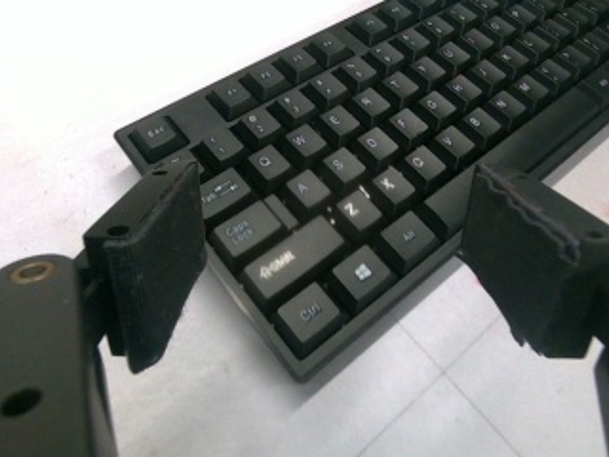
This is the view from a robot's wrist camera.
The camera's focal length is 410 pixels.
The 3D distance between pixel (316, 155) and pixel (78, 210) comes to ten centimetres.
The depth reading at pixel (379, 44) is twenty centimetres.
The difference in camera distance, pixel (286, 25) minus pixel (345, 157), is seven centimetres.
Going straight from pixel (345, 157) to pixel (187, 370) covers ten centimetres.
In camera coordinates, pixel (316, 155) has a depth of seventeen centimetres.
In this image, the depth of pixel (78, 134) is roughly nineteen centimetres.
